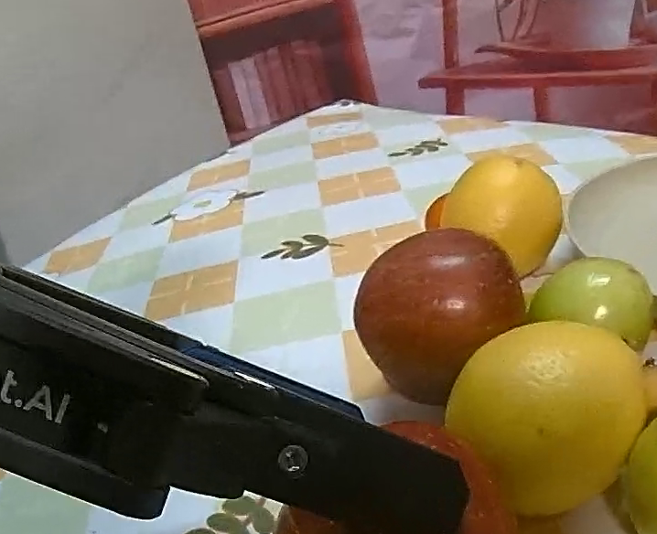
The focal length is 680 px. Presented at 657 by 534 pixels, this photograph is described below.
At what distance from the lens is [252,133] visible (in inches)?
37.64

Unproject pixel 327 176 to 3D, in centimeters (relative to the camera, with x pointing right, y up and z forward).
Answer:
(-0.2, 7.0, 52.1)

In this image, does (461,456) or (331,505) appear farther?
(461,456)

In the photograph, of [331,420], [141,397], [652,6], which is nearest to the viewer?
[141,397]

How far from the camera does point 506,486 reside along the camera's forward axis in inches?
6.80

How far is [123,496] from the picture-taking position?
0.080 meters

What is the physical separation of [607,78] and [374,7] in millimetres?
343

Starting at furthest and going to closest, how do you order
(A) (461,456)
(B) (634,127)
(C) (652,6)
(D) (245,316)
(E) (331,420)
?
(B) (634,127), (C) (652,6), (D) (245,316), (A) (461,456), (E) (331,420)

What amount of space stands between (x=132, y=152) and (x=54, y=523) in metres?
1.120

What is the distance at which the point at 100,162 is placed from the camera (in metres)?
1.292

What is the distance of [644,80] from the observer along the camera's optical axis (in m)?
0.909

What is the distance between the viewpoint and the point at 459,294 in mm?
215

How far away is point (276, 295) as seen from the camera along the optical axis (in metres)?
0.364

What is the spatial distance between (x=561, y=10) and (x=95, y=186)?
0.911 metres

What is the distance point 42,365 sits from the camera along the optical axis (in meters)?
0.078

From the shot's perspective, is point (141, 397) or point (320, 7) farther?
point (320, 7)

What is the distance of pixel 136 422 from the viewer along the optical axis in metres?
0.082

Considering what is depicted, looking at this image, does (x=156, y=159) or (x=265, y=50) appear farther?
(x=156, y=159)

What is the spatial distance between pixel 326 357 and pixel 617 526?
152 millimetres

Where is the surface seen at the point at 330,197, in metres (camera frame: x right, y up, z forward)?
(0.001, 0.048, 0.478)

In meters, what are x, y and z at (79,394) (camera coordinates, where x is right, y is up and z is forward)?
(-0.031, -0.015, 0.080)

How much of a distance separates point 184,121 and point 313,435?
3.987ft
